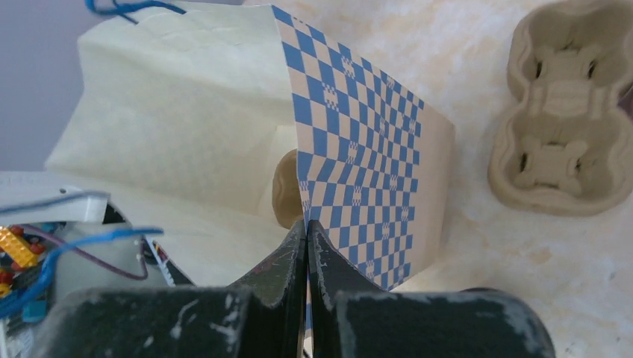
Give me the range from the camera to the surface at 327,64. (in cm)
about 14.9 centimetres
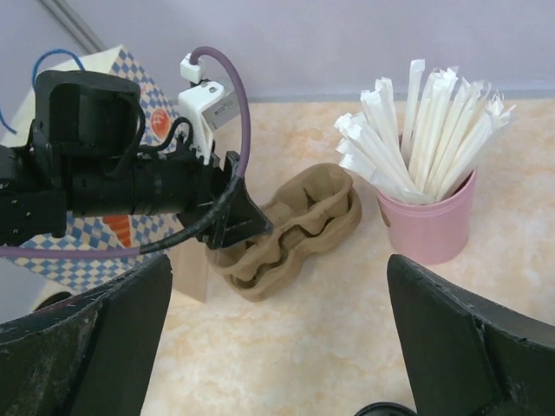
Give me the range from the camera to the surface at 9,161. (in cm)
about 26.8 centimetres
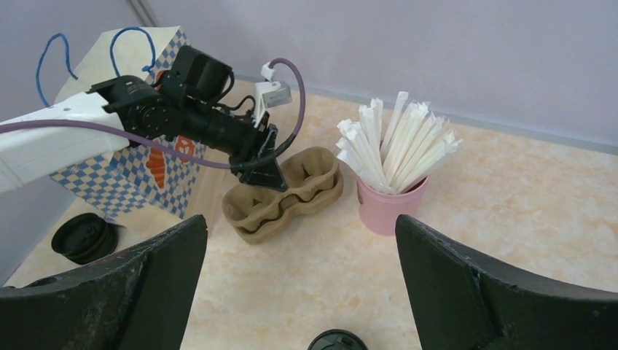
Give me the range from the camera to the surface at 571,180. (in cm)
about 57.7 centimetres
